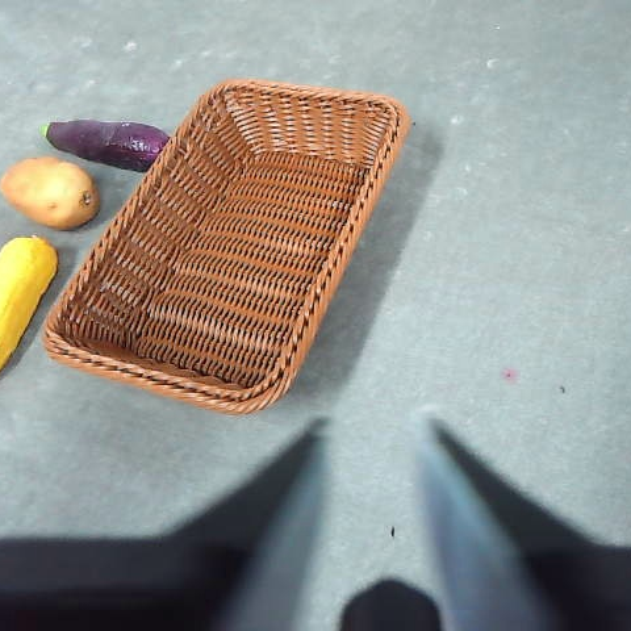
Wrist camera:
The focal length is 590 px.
Q1. In this image, how far are the gripper's fingertips from the brown wicker basket seen at (196, 301)? No need to be exact. Use a full sentence.
A1. The gap from the gripper tips to the brown wicker basket seen at (196, 301) is around 14 inches.

Q2. In this image, how far are the gripper's fingertips from the yellow corn cob seen at (24, 268)? No need to be exact. Use a full sentence.
A2. The gap from the gripper tips to the yellow corn cob seen at (24, 268) is around 18 inches.

